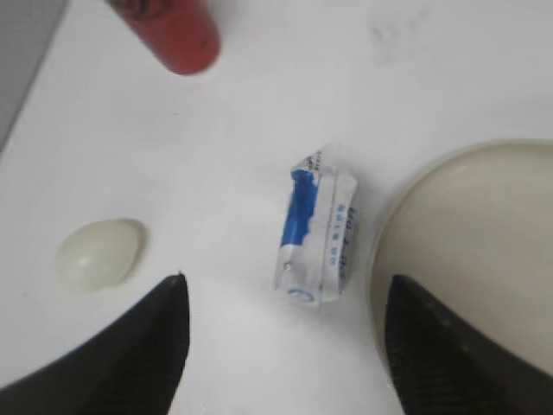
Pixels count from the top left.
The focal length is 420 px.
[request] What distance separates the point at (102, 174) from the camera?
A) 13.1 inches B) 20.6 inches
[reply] A) 13.1 inches
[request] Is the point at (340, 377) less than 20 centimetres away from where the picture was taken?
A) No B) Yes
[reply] A) No
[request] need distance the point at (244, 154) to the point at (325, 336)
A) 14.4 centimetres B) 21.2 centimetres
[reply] A) 14.4 centimetres
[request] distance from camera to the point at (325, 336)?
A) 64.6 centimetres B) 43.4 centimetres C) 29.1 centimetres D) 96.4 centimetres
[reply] C) 29.1 centimetres
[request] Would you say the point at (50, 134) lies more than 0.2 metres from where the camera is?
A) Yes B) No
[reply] A) Yes
